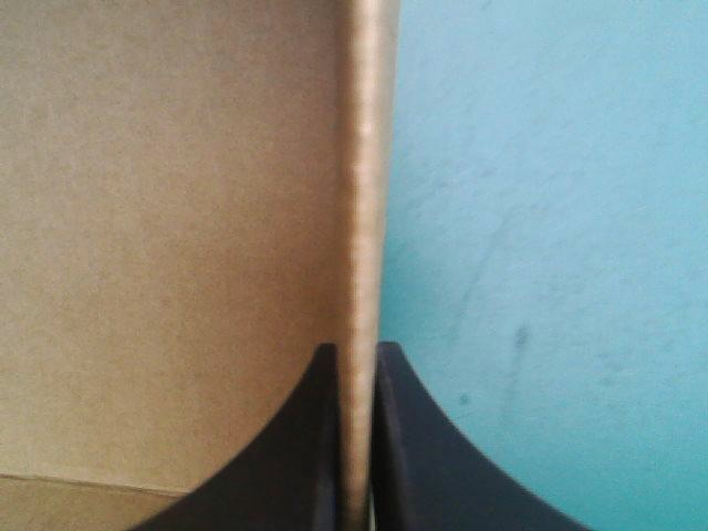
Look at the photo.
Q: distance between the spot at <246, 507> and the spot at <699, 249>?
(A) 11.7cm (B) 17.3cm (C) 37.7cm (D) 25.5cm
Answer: (D)
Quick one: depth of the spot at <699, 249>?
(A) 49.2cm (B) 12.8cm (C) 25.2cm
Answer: (C)
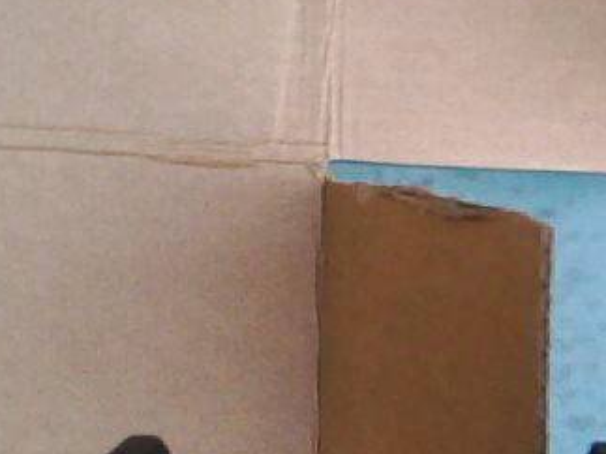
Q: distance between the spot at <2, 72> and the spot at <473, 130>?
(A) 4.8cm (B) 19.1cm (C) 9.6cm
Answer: (C)
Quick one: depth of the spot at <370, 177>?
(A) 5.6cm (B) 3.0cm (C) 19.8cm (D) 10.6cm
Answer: (C)
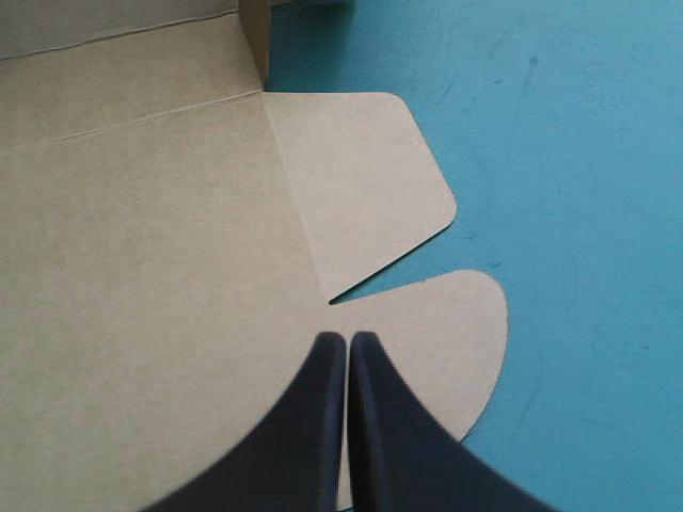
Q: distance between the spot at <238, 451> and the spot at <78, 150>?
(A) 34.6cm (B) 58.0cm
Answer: (A)
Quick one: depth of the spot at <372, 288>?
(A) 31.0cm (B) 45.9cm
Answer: (A)
